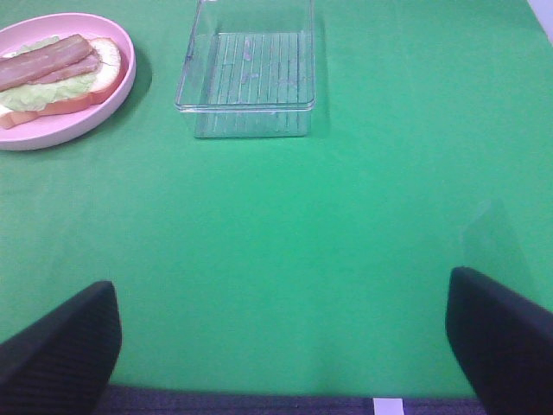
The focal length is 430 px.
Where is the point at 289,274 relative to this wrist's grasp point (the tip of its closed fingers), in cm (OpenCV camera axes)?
(1.0, 3.7, 23.2)

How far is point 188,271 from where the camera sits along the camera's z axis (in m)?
0.359

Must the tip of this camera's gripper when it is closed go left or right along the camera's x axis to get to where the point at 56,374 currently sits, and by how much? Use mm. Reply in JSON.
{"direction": "left", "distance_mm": 45}

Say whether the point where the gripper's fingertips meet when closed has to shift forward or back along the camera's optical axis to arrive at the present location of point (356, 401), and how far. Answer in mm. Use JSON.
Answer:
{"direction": "forward", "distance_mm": 175}

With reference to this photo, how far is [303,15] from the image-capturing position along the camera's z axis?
0.553 meters

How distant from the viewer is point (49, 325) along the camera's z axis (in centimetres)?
9.2

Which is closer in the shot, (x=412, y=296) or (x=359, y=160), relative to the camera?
(x=412, y=296)

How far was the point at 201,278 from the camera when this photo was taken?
35.5 centimetres

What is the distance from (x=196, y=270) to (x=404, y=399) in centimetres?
18.3

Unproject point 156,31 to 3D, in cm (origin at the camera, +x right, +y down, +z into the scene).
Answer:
(-15.1, -20.2, 55.0)

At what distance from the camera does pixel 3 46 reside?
1.707 ft

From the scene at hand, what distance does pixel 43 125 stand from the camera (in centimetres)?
45.8

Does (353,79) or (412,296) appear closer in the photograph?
(412,296)

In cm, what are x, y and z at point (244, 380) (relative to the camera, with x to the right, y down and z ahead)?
(-2.2, 13.5, 30.9)

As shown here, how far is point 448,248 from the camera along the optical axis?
0.357m

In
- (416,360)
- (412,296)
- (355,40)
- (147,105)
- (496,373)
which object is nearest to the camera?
(496,373)

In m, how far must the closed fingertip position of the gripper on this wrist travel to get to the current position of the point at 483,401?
0.055

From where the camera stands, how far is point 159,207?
0.398 metres

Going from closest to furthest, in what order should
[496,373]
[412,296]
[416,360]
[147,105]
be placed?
[496,373] → [416,360] → [412,296] → [147,105]

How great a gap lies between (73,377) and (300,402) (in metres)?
0.236

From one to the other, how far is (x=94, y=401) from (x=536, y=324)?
0.099m

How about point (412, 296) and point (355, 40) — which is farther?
point (355, 40)

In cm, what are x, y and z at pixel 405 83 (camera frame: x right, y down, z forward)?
(14.0, -11.7, 47.1)

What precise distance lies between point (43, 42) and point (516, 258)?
546 mm

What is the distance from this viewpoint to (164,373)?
31.6 cm

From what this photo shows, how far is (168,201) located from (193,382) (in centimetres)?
16.2

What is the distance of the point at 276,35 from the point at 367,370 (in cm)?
39.2
